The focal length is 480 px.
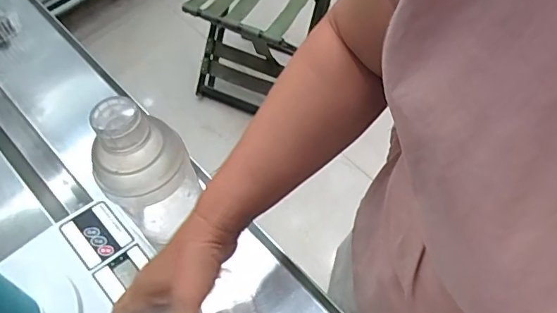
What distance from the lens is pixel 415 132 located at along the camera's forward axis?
8.60 inches

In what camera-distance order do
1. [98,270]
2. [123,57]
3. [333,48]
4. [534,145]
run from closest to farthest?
[534,145] → [333,48] → [98,270] → [123,57]

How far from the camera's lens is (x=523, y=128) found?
0.603ft

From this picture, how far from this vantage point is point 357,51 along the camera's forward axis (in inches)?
14.82

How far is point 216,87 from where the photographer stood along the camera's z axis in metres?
1.55

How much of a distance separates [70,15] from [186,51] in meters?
0.39

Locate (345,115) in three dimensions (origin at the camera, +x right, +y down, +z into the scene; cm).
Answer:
(5.6, -3.4, 39.9)

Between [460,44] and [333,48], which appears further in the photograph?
[333,48]

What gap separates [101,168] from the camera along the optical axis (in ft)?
1.51

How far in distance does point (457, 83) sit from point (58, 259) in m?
0.49

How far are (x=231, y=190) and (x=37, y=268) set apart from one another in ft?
0.89

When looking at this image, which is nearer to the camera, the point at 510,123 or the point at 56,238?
the point at 510,123

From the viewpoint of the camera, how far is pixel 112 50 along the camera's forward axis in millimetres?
1654

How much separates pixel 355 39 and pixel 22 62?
58.6 centimetres

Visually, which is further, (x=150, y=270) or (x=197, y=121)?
(x=197, y=121)

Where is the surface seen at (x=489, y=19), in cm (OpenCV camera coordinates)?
(8.3, -5.4, 18.3)

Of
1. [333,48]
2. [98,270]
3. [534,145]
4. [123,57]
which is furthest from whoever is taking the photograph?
[123,57]

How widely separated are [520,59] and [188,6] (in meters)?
1.20

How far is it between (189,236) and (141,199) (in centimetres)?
9.5

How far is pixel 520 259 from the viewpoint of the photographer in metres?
0.20

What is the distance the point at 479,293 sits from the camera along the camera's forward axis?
8.30 inches

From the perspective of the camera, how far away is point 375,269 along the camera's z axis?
41.4 centimetres

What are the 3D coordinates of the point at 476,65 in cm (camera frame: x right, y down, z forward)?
(8.1, -3.7, 19.1)
